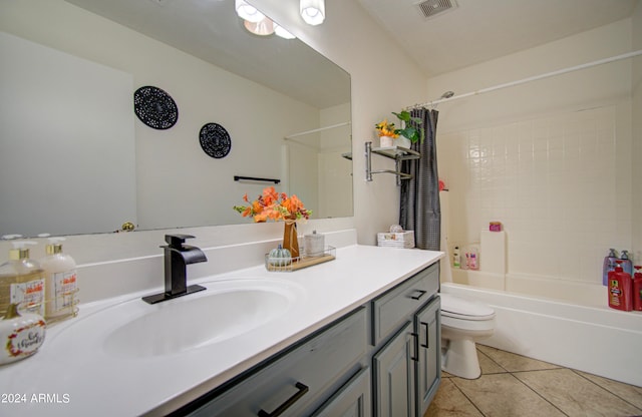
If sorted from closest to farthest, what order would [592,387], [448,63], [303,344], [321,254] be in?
[303,344], [321,254], [592,387], [448,63]

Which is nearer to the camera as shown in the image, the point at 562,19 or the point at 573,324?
the point at 573,324

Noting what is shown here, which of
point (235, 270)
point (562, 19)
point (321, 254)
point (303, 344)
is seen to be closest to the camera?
point (303, 344)

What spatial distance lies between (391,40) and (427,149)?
976 mm

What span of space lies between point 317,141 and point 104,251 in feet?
3.53

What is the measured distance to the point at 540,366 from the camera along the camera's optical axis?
1.73 metres

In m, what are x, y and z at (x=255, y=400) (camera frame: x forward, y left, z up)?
(0.46, 0.11, -0.34)

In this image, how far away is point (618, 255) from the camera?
2.04 meters

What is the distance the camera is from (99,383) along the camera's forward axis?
371 millimetres

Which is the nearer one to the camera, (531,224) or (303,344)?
(303,344)

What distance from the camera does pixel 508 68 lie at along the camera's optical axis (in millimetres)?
2521

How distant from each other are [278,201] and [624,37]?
304 cm

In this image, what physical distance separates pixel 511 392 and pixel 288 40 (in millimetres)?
2275

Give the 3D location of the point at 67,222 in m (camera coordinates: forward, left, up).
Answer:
(0.69, 0.66, -0.04)

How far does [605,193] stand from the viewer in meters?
2.14

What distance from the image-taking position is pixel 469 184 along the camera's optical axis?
2.75m

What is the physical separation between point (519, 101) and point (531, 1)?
86cm

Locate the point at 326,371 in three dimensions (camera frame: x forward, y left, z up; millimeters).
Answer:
(617, -13, -382)

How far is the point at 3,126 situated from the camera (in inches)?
24.0

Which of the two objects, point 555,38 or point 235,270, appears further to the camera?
point 555,38

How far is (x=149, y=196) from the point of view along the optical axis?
33.0 inches

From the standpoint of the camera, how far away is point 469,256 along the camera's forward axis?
2662mm

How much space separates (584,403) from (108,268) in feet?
7.43
